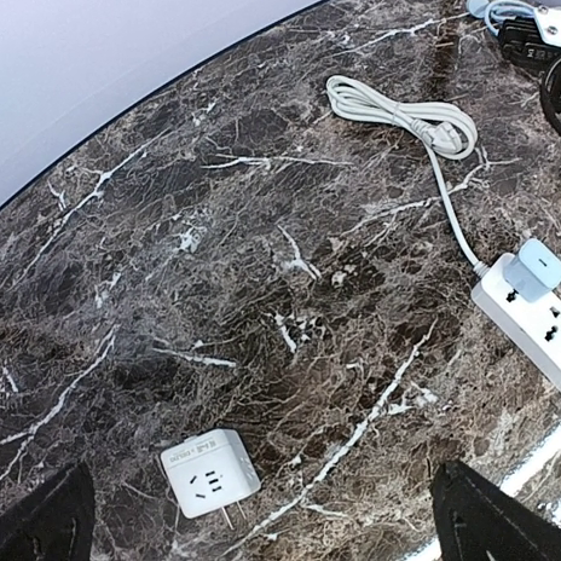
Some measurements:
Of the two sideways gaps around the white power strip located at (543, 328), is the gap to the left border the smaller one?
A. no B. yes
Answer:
A.
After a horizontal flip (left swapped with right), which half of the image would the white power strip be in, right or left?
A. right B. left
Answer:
B.
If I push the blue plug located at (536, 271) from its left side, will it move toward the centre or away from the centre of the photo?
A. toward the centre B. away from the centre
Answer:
B.
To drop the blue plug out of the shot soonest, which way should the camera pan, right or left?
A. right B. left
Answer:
B.
